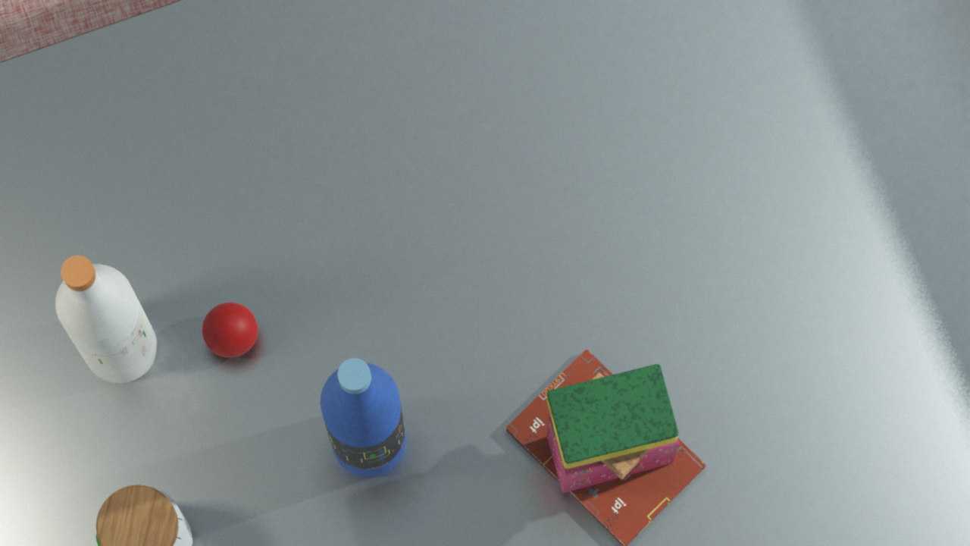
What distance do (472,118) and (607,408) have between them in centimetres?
41.0

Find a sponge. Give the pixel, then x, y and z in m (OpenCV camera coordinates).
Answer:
(612, 416), at (0.122, 0.138, 2.589)

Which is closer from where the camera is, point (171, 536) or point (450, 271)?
point (171, 536)

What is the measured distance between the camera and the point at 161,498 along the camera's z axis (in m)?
2.63

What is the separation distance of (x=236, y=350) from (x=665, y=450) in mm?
449

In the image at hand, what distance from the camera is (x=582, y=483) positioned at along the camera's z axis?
2.70 m

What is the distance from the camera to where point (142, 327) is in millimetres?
2669

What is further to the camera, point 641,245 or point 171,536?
point 641,245

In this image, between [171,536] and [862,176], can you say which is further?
[862,176]

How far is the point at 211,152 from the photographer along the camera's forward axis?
2.84 m

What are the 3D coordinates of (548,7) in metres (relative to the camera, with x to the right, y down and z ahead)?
(0.067, -0.282, 2.879)

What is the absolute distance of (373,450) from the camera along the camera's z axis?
103.23 inches

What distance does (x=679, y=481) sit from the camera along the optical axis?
107.46 inches

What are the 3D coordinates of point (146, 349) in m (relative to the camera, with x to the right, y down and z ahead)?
(-0.341, 0.078, 2.725)

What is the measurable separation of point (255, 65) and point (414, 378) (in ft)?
1.25

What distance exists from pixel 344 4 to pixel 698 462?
61.9 cm

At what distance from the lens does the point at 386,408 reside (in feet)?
8.38

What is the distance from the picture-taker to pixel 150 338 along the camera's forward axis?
2.73 m
